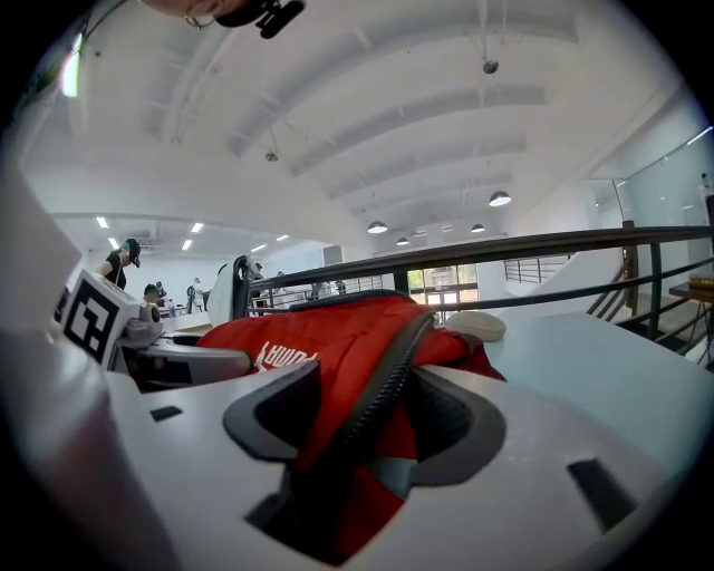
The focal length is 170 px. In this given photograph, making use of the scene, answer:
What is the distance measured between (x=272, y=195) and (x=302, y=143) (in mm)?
1376

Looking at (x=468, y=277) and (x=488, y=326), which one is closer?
(x=488, y=326)

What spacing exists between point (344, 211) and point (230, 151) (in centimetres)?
402.9

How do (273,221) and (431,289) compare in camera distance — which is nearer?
(273,221)

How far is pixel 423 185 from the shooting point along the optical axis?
461.2cm

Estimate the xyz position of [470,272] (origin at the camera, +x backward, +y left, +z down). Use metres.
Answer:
(-6.897, -5.202, -0.351)

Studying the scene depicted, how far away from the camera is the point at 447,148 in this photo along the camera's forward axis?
3.150m

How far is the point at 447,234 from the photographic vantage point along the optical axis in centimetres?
641.3

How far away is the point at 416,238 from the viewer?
290.44 inches

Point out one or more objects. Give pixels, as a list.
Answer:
- bag (334, 329)

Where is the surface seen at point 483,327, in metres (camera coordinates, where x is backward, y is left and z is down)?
(-0.363, -0.323, 0.121)

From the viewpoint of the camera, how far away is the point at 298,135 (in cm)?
264.8

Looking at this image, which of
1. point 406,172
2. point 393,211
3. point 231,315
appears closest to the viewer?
point 231,315

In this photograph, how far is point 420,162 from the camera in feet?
12.201

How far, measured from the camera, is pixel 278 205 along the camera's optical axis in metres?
3.644

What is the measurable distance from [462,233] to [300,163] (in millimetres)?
6362

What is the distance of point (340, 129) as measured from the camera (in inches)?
106.11

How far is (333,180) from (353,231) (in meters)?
2.313
